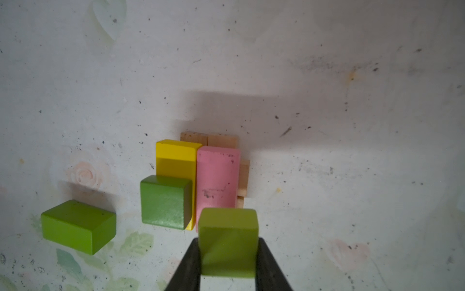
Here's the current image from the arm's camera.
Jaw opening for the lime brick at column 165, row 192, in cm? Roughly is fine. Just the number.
3
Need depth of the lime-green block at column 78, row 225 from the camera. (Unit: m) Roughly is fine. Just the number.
0.16
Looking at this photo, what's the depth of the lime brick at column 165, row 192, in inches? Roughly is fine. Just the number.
4
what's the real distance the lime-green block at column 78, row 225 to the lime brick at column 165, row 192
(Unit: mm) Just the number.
134
